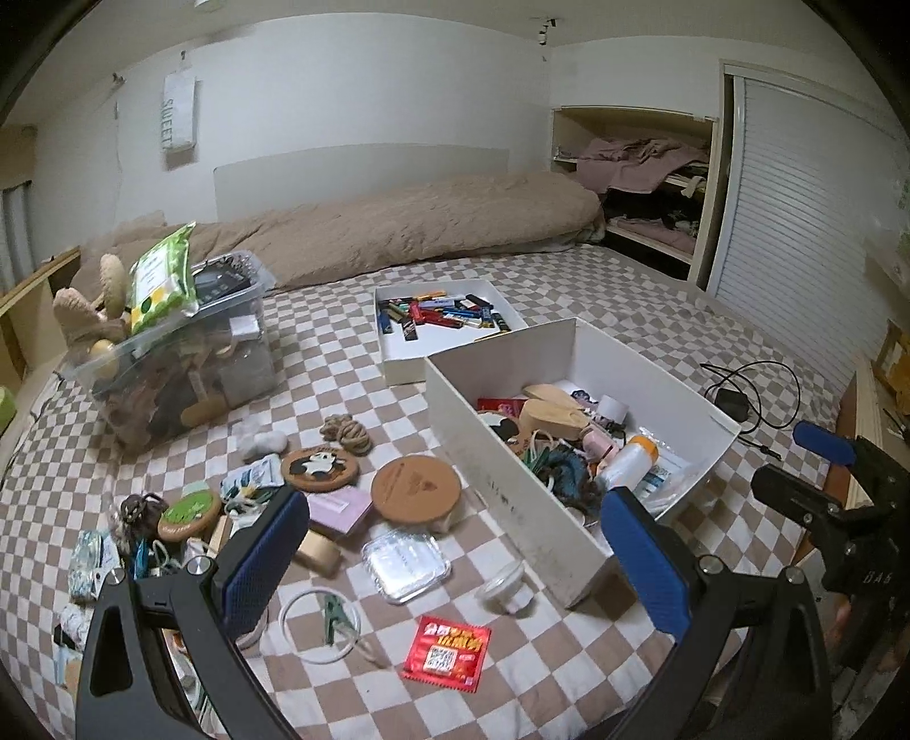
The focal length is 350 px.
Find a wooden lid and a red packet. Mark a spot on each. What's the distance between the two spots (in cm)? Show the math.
Wooden lid: at (416, 488), depth: about 35.7 cm
Red packet: at (446, 654), depth: about 23.8 cm
Difference in the image plane: about 12.7 cm
Depth difference = 35.7 - 23.8 = 11.9 cm
Distance = sqrt(difference in the image plane^2 + depth difference^2) = sqrt(12.7^2 + 11.9^2) = 17.4 cm
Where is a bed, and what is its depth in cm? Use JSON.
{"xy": [654, 296], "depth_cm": 86.7}
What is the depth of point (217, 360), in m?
0.452
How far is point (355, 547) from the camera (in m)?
0.329
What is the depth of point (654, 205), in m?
1.088
